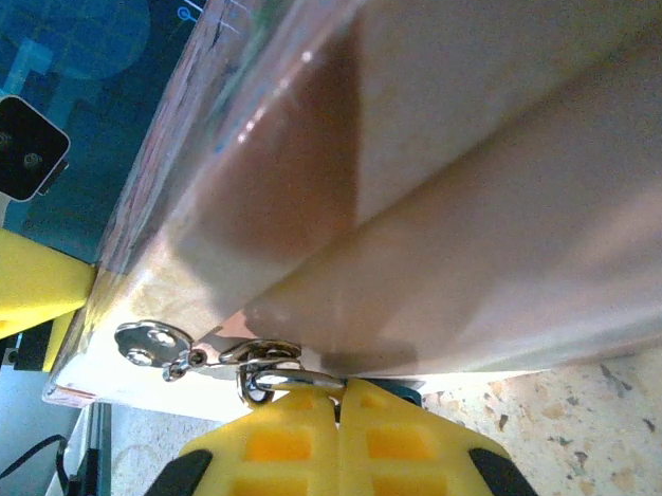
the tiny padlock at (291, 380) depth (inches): 3.3
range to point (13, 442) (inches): 23.7
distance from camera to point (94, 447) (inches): 18.2
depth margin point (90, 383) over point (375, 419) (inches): 1.6
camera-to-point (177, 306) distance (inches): 2.7
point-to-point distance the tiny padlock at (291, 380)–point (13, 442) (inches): 29.1
